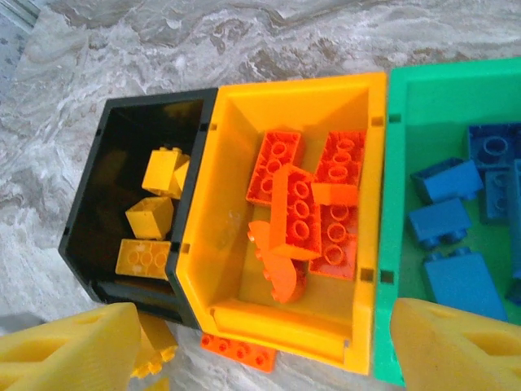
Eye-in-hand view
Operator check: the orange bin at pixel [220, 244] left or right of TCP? left
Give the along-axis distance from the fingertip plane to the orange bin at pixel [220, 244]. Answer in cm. 12.7 cm
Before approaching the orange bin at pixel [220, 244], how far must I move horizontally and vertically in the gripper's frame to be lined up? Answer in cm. left: 3.1 cm, down: 6.1 cm
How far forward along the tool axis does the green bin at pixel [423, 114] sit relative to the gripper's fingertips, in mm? 147 mm
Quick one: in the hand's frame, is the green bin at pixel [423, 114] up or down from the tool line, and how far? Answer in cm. up: 3.1 cm
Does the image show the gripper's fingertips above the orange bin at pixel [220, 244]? no
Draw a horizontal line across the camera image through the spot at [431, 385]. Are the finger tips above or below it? above
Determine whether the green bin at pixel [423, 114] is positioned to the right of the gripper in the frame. yes
